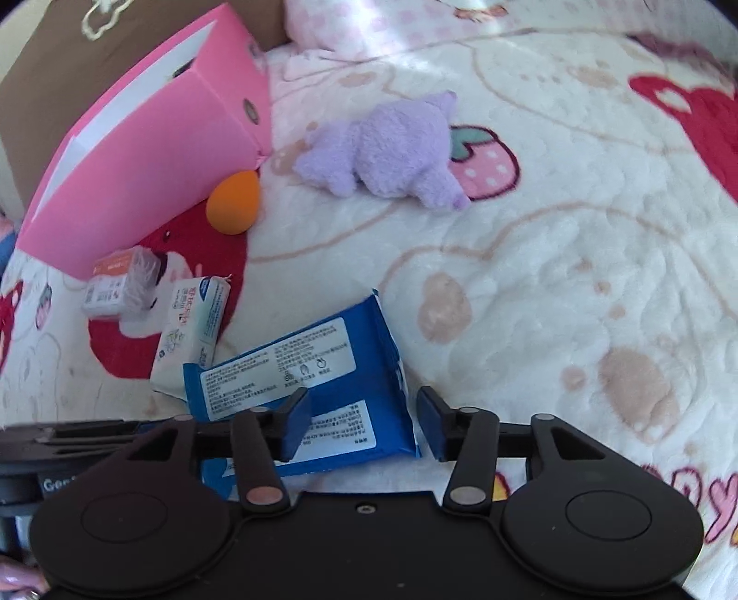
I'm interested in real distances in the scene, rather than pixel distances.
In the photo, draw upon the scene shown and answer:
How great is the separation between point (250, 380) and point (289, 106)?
257 millimetres

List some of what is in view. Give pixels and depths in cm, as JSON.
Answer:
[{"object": "pink strawberry", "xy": [484, 162], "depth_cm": 18.6}, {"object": "cream plush blanket", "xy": [531, 258], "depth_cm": 15.5}]

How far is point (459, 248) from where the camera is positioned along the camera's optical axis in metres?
0.172

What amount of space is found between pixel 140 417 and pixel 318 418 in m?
0.152

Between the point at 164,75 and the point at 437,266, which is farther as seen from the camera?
the point at 164,75

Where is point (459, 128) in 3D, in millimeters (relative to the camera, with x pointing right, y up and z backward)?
(63, 128, -202)

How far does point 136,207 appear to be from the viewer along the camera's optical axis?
24.3 cm

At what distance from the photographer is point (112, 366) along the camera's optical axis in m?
0.233

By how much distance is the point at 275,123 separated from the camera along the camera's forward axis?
10.81 inches

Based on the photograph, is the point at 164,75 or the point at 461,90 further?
the point at 164,75

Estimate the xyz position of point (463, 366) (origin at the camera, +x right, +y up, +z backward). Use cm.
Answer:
(4.3, -2.1, -14.8)

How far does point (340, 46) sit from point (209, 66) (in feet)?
0.478

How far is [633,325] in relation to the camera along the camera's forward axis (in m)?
0.124

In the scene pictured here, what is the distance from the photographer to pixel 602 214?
0.487ft

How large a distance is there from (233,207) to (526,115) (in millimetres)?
214

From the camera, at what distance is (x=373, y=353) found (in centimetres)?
15.5

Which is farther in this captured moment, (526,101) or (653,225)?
(526,101)

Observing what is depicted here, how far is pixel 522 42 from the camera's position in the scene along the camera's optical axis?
21.5cm
